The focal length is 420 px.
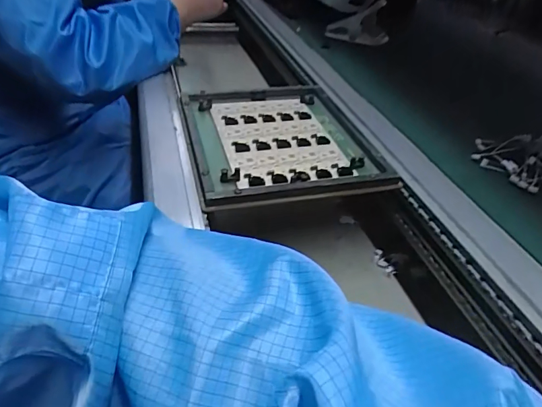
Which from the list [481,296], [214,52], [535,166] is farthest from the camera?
[214,52]

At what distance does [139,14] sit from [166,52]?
6.4cm

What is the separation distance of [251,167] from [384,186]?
0.139 m

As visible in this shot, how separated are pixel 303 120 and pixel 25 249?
39.8 cm

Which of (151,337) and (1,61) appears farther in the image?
(1,61)

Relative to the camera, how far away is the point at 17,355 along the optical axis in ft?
0.577

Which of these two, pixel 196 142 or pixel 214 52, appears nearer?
pixel 196 142

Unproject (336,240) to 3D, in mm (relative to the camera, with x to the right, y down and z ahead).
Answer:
(82, 47, 524)

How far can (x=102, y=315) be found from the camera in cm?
18.0

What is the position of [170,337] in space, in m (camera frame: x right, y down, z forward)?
(-0.047, 0.063, 0.195)

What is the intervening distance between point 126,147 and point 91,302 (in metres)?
0.611

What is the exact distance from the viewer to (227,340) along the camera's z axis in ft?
0.625

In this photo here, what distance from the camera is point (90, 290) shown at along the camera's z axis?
17.8 cm

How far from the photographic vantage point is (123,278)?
0.622ft

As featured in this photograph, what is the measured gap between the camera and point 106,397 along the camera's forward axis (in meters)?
0.207

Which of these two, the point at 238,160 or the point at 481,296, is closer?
the point at 481,296

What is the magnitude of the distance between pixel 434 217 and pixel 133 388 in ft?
1.008

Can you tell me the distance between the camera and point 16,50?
50.1cm

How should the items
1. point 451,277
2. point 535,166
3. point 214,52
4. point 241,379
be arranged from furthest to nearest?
point 214,52
point 535,166
point 451,277
point 241,379

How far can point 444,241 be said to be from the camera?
14.96 inches

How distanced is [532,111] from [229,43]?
2.414 feet

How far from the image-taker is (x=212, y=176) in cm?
42.1

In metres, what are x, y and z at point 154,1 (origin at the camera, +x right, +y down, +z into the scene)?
(-0.156, -0.270, 0.559)
